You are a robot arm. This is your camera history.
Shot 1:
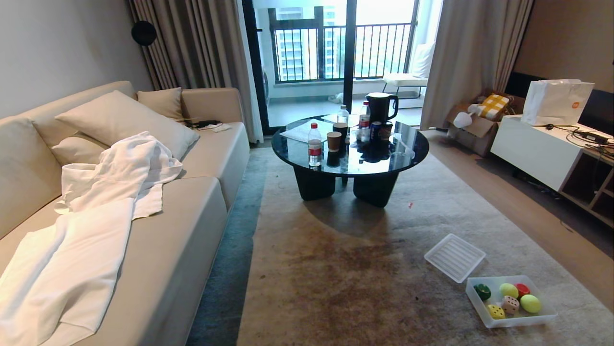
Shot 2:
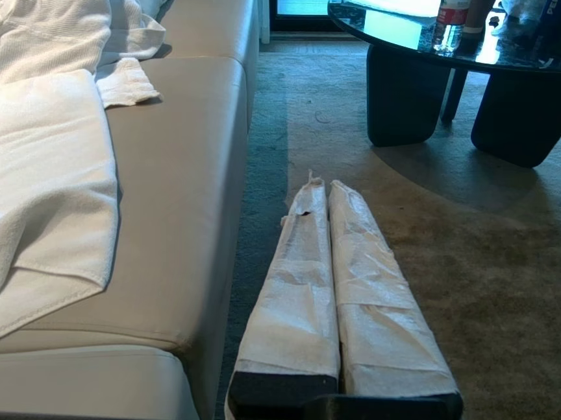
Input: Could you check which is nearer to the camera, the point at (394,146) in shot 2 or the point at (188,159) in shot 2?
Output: Looks like the point at (188,159) in shot 2.
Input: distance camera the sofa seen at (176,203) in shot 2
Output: 0.565 m, roughly.
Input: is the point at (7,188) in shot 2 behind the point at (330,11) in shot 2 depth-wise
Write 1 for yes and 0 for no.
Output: 0
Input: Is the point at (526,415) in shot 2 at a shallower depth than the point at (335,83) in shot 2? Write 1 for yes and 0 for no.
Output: 1
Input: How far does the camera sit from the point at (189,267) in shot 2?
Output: About 0.486 m.
